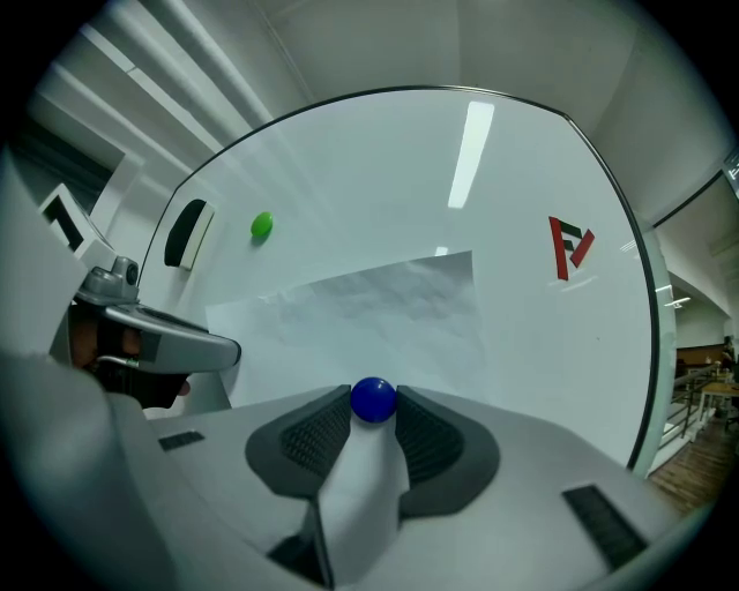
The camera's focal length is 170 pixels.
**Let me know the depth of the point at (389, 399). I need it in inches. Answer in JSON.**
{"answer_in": 4.2}

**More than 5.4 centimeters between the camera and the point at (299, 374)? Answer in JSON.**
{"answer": true}

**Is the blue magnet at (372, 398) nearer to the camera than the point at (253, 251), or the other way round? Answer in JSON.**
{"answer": "blue magnet at (372, 398)"}

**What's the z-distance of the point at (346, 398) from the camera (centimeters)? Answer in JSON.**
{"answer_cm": 10.4}

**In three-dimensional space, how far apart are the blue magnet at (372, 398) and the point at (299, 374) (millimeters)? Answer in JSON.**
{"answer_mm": 57}

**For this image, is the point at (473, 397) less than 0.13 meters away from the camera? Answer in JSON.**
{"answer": true}

